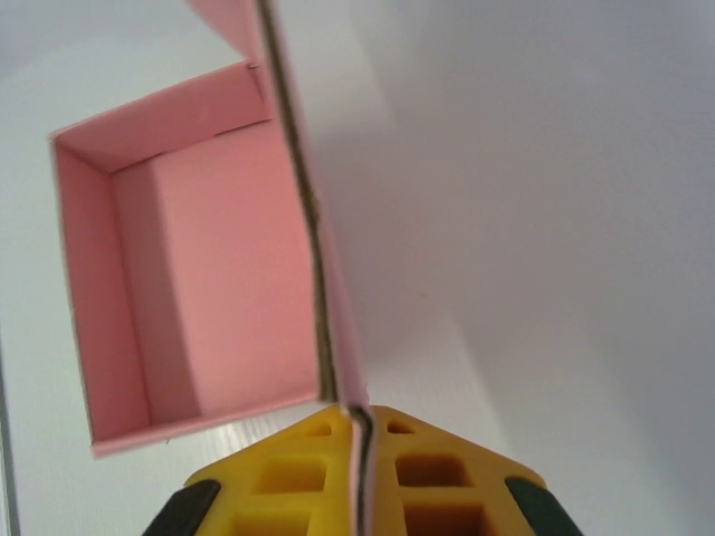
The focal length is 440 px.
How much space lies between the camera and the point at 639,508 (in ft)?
0.596

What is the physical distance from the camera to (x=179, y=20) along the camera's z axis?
0.300 meters

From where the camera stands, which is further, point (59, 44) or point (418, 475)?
point (59, 44)

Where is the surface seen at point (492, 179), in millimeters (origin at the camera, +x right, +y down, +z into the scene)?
(69, -46, 225)

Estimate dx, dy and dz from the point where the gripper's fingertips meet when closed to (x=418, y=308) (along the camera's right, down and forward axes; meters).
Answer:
(0.029, -0.015, 0.127)

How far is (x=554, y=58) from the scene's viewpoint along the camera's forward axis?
0.231 m

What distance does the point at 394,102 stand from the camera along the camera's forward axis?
248 millimetres

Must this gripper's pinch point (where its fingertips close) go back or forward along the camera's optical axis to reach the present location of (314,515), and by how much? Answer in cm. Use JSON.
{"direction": "back", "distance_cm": 3.6}

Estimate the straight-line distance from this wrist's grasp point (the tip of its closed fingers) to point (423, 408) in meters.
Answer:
0.125

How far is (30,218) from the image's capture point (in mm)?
298

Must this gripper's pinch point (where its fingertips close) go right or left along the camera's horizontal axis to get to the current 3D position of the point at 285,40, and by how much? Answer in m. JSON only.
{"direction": "left", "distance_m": 0.046}

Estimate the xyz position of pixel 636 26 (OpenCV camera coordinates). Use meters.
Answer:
(0.143, -0.125, 0.224)

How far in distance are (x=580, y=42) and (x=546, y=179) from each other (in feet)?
0.258

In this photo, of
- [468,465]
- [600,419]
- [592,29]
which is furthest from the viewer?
[592,29]

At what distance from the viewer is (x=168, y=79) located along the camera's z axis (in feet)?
0.957

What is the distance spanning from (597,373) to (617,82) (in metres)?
0.147

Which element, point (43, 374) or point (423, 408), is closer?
point (423, 408)

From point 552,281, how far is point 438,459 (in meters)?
0.160

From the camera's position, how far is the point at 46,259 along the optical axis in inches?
11.29

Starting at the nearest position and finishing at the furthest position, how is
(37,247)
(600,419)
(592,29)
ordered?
(600,419) → (592,29) → (37,247)

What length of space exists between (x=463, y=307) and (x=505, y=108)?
0.357 ft

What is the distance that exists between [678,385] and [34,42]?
47.2cm

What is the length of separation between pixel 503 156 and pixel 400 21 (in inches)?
4.19

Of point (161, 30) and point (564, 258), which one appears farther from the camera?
point (161, 30)

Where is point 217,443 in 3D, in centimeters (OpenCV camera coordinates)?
(-7.6, 9.5, 23.2)

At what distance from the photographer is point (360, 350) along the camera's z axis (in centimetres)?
22.4

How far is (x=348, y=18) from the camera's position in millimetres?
267
